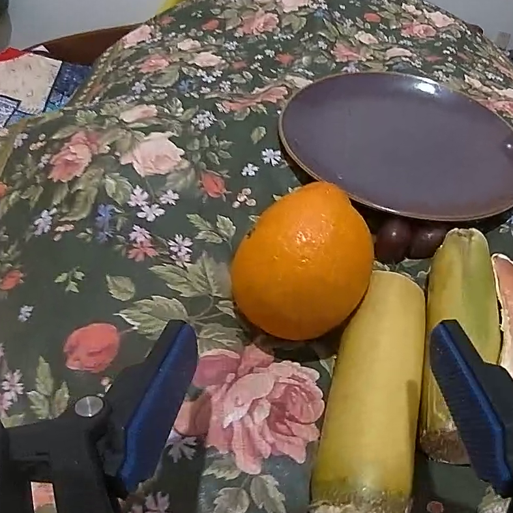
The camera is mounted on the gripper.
Any idea how wide the large orange at pixel (300, 271) is? (Unit: inches) Answer in JSON. -> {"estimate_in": 2.5}
How far back from the lens is the large orange at pixel (300, 271)? (Unit: inches) Answer in JSON. -> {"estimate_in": 5.9}
What distance is the purple plate at pixel (405, 145) from the camera at? (Unit: inches) Answer in JSON. -> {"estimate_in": 11.9}
